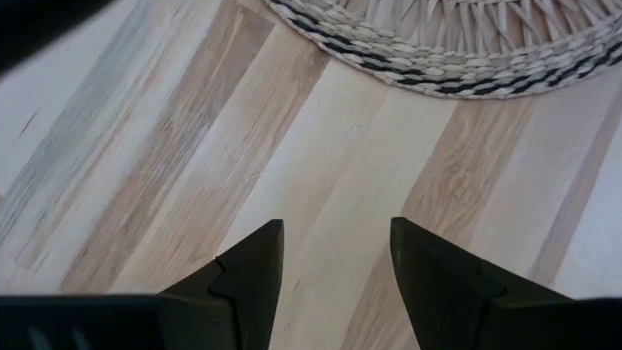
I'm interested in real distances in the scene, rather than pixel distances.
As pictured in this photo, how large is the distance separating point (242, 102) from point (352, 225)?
10.3cm

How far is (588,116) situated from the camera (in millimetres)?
212

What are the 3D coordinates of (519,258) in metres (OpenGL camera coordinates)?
(0.131, -0.053, -0.202)

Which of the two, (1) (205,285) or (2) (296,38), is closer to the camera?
(1) (205,285)

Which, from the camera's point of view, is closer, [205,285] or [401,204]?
[205,285]

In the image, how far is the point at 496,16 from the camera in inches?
8.42

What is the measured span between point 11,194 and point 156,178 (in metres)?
0.09

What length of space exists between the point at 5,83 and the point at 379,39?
9.32 inches

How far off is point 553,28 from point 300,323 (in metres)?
0.25

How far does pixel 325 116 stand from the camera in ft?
0.67

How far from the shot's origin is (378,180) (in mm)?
203

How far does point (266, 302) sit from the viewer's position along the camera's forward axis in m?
0.08

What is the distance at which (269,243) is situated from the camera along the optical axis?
85mm

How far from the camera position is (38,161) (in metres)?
0.20

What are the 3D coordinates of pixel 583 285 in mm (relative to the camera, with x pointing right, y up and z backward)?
(172, -70, -202)

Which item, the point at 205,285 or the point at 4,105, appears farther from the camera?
the point at 4,105

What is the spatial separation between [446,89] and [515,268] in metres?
0.12

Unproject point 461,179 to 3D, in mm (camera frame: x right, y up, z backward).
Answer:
(95, -3, -205)

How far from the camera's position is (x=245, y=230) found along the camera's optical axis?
197 mm

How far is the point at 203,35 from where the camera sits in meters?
0.21

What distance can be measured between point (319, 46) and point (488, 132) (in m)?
0.12
